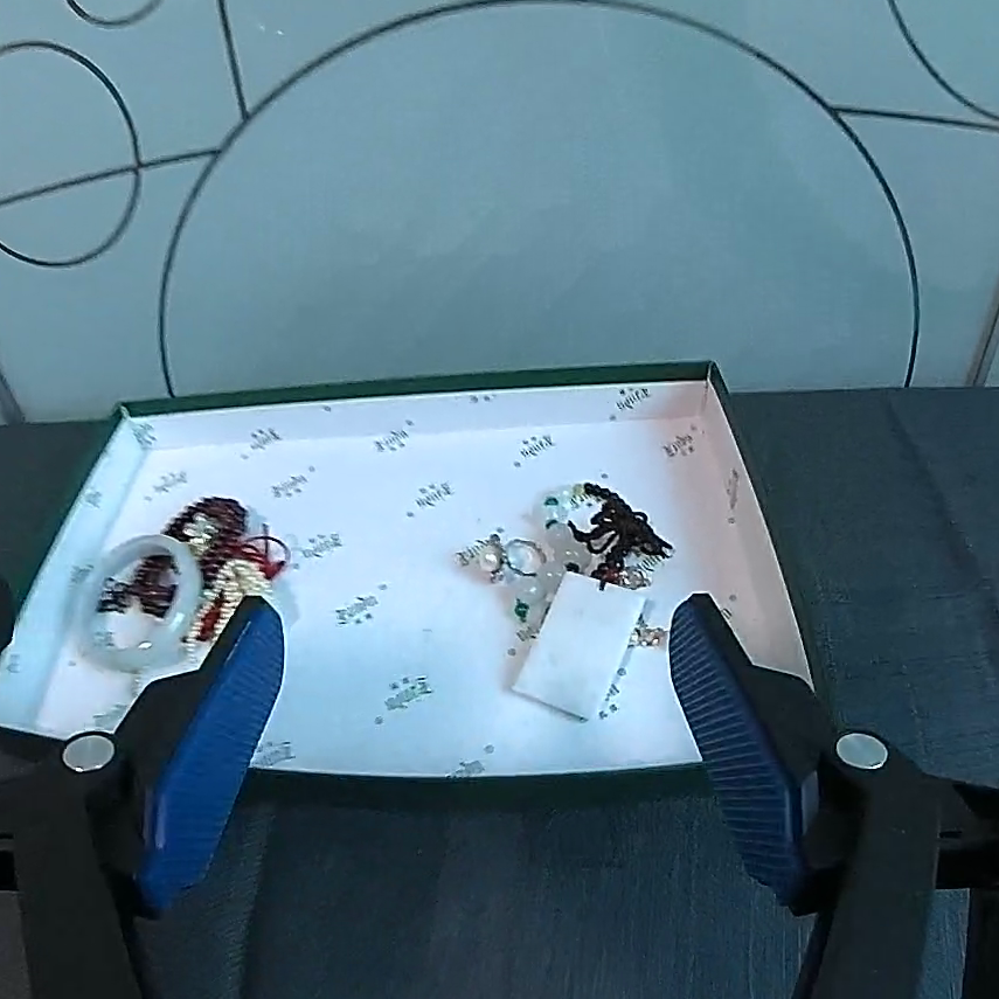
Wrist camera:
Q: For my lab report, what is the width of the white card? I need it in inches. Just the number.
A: 1.3
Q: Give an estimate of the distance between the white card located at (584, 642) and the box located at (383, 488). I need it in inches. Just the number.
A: 5.3
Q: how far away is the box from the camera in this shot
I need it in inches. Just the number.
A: 14.0
